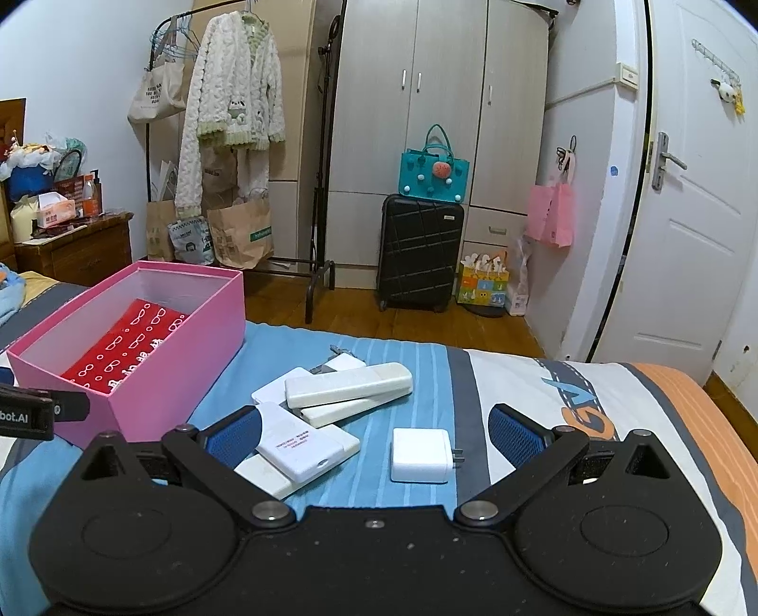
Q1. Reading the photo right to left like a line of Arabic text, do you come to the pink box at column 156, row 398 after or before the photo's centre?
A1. after

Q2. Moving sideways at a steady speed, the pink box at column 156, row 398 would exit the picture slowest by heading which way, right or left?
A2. right

